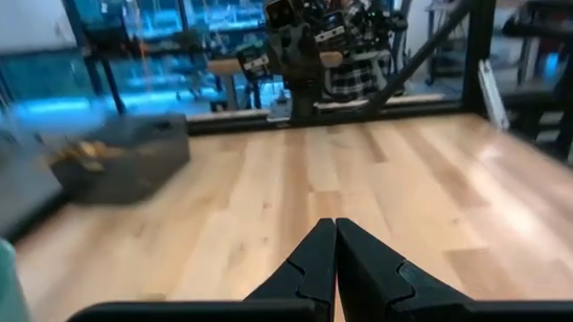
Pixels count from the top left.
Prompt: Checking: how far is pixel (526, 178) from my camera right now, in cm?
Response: 43.8

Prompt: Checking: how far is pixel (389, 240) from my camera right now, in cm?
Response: 35.1

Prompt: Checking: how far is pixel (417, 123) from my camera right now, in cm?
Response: 67.9

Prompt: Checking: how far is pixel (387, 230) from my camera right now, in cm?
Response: 36.9

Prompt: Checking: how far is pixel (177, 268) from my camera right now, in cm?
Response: 34.9

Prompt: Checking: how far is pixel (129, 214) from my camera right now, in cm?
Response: 46.3

